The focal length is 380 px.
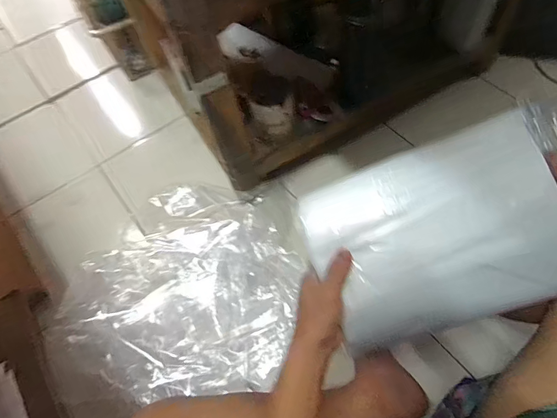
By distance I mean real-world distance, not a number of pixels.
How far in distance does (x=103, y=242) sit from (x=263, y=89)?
46.2cm

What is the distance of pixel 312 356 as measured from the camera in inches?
16.43

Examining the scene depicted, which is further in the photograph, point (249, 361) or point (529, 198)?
point (249, 361)

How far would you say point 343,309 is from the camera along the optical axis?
0.438 meters

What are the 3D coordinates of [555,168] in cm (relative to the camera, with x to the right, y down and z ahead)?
(30.2, -4.5, 39.1)

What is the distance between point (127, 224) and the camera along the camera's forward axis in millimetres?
844

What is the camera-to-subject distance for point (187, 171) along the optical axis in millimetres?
902

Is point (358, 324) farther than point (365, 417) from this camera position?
No

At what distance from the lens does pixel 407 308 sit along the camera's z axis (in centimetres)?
43.4

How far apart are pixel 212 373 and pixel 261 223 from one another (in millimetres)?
286

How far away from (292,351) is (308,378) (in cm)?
3.3

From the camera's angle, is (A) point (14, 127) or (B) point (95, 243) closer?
(B) point (95, 243)

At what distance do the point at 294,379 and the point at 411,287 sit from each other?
0.546 ft

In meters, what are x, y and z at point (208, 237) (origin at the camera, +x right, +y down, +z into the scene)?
(-0.136, 0.056, 0.757)

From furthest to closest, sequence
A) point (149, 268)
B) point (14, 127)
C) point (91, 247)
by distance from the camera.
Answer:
point (14, 127) > point (91, 247) > point (149, 268)

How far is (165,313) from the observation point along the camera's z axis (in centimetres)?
69.5

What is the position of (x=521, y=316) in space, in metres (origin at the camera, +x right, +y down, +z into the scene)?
(0.351, 0.155, 0.521)

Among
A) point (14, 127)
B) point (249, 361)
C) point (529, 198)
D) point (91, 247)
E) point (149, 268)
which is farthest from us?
point (14, 127)

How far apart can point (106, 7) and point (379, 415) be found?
107.9 cm

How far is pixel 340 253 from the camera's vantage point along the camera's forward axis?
0.434m

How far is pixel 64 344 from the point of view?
658 mm

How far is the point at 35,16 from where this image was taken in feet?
4.692

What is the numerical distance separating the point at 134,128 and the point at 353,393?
807 mm
